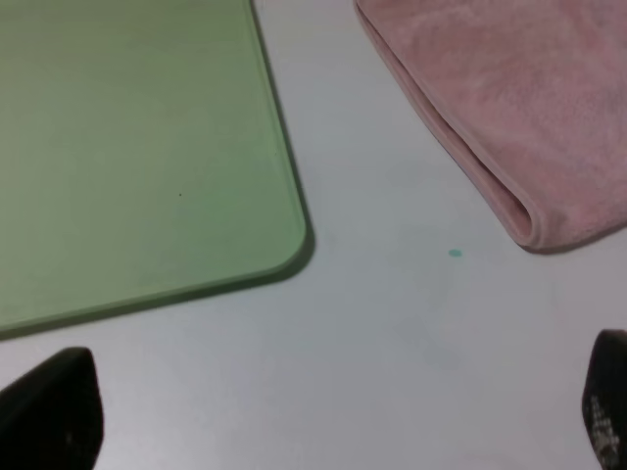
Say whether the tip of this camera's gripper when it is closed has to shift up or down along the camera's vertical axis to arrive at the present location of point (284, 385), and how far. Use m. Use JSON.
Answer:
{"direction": "down", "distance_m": 0.061}

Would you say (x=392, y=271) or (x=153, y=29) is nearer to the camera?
(x=392, y=271)

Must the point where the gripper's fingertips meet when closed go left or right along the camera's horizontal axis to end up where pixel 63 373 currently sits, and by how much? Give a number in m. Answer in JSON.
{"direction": "left", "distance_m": 0.050}

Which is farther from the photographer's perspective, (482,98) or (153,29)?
(153,29)

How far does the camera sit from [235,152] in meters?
0.481

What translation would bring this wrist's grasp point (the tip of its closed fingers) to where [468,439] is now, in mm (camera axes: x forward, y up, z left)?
(227, -87, -85)

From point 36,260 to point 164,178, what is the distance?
11.0 centimetres

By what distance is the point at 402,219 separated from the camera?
439 mm

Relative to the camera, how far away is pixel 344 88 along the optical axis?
20.52 inches

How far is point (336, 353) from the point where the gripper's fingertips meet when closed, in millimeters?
264

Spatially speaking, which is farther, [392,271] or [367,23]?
[367,23]

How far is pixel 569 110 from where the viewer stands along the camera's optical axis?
0.450 meters

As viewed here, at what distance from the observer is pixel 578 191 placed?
1.381 ft

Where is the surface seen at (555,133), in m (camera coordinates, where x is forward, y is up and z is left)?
(0.443, 0.078, -0.175)

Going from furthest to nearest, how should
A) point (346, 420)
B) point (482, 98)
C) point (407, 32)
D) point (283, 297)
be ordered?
1. point (407, 32)
2. point (482, 98)
3. point (283, 297)
4. point (346, 420)

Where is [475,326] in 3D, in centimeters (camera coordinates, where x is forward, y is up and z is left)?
(38.9, -5.7, -10.3)

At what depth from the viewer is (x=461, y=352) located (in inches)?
14.95

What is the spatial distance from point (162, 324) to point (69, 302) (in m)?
0.068

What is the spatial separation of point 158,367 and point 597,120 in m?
0.356

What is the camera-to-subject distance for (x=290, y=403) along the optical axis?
36.7cm

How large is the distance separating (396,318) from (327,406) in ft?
0.244

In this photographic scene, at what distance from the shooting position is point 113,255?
16.98 inches

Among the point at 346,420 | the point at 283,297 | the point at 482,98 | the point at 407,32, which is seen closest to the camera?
the point at 346,420

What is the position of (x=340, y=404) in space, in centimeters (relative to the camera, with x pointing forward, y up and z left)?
(36.5, -10.1, -1.3)

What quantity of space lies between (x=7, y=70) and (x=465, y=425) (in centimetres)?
49.4

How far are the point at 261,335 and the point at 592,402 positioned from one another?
0.290m

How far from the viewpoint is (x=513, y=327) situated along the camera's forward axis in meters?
0.387
